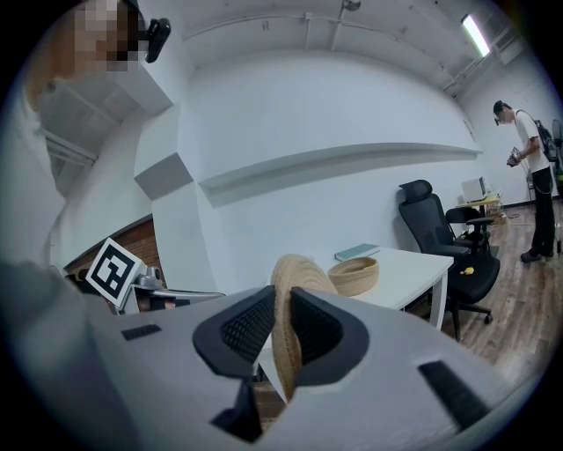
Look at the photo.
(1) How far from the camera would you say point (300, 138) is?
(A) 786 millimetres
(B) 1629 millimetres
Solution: A
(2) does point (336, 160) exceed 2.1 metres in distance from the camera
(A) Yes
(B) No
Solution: B
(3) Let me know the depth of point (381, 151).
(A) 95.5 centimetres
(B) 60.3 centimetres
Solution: A
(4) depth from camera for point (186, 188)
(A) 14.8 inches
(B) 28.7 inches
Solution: B
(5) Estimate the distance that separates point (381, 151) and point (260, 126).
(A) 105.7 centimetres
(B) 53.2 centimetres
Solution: A
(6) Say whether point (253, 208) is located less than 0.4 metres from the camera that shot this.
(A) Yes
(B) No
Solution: B
